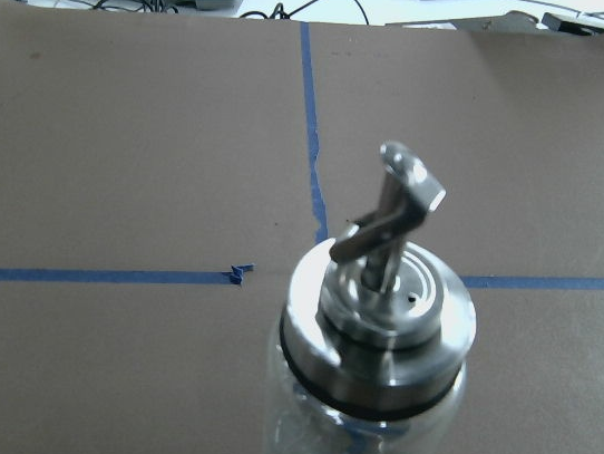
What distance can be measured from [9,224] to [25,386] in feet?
0.43

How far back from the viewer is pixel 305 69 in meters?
0.55

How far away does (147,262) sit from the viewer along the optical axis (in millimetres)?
351

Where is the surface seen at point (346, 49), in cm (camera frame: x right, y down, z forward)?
(5.1, -20.4, 59.1)

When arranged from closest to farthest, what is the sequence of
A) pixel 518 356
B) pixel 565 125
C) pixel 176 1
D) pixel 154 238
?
pixel 518 356
pixel 154 238
pixel 565 125
pixel 176 1

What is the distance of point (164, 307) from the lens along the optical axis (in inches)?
12.89

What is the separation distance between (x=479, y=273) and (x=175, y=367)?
218mm

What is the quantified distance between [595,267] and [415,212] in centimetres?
33.8

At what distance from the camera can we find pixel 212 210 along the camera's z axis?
392 millimetres

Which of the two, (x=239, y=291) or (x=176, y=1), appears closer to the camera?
(x=239, y=291)

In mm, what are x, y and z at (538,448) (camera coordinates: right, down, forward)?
(130, 121, 286)

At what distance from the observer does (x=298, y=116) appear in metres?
0.49

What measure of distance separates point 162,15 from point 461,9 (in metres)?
0.59

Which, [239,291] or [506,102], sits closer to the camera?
[239,291]

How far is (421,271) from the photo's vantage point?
0.14 meters

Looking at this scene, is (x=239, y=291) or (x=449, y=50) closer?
(x=239, y=291)

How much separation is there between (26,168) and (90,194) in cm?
6.3

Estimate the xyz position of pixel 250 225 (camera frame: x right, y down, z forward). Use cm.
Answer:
(-3.9, -0.1, 38.3)

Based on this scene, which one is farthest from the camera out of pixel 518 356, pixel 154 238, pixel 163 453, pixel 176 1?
pixel 176 1

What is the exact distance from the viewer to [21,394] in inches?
11.03

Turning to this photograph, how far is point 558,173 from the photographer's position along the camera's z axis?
1.514ft

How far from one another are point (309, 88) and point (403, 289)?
0.42 metres

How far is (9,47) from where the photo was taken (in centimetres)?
53.2
